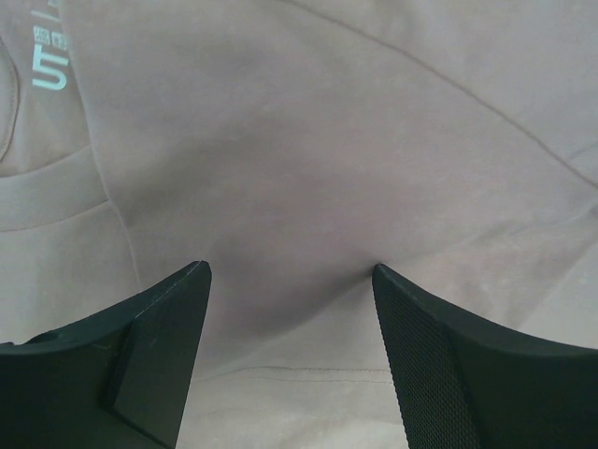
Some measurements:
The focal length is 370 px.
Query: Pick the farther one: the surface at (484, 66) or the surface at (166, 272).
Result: the surface at (166, 272)
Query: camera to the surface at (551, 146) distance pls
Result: 5.6 inches
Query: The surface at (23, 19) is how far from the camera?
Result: 5.2 inches
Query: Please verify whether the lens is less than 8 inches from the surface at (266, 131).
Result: yes
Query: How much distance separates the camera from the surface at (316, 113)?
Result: 5.6 inches
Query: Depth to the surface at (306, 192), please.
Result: 5.9 inches
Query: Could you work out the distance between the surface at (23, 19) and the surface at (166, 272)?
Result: 4.3 inches
